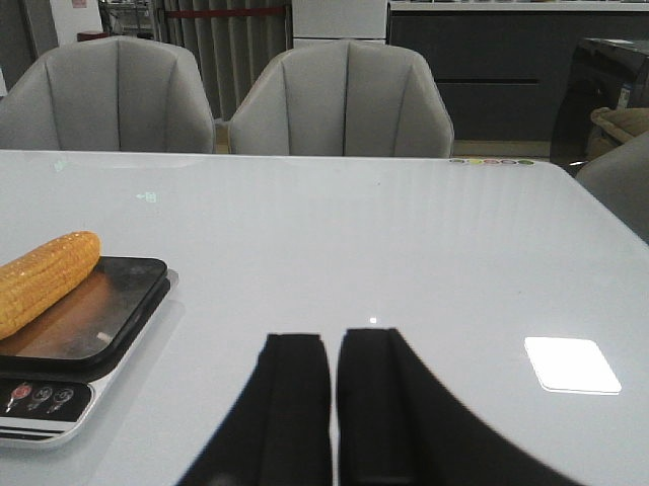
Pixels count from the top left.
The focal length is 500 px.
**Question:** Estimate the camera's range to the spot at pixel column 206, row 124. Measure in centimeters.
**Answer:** 108

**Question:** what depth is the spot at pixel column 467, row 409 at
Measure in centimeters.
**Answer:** 8

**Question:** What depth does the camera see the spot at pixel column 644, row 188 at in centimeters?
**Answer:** 71

